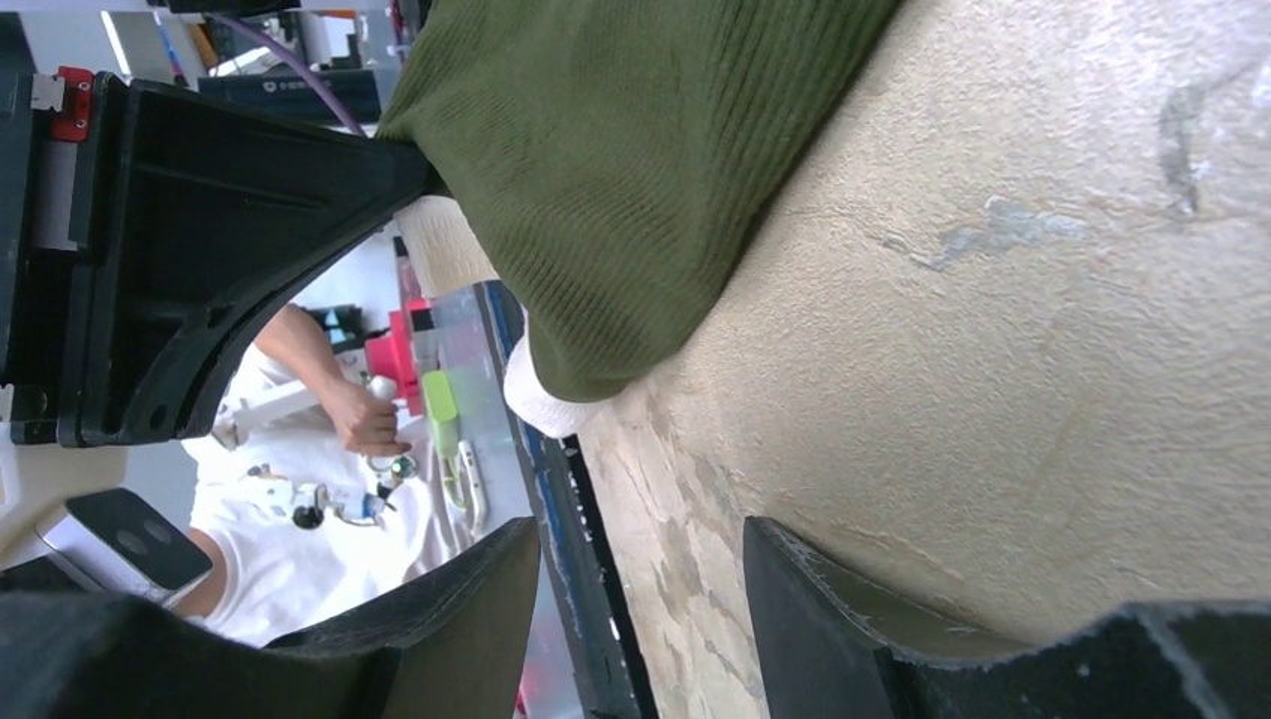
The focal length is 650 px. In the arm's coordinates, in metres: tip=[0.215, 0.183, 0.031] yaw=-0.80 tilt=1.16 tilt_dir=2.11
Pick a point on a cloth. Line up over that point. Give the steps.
Cloth: at (610, 120)
Spot straight below the gripper: (743, 492)
Offset right in the picture ≈ -0.044 m
Offset up in the picture ≈ 0.079 m
Picture right, in the arm's axes = (cos(yaw), sin(yaw)) = (cos(-0.80), sin(-0.80)) = (0.697, -0.717)
Picture up, in the arm's axes = (-sin(yaw), cos(yaw)) = (0.717, 0.697)
Move = offset right * picture right + offset up * picture up = -0.044 * (0.697, -0.717) + 0.079 * (0.717, 0.697) = (0.026, 0.087) m
New position = tip + move = (0.215, 0.183) + (0.026, 0.087) = (0.241, 0.270) m
Length of the move = sqrt(0.026^2 + 0.087^2) = 0.091 m
Lined up already (within 0.02 m)? 0.091 >= 0.02, so no
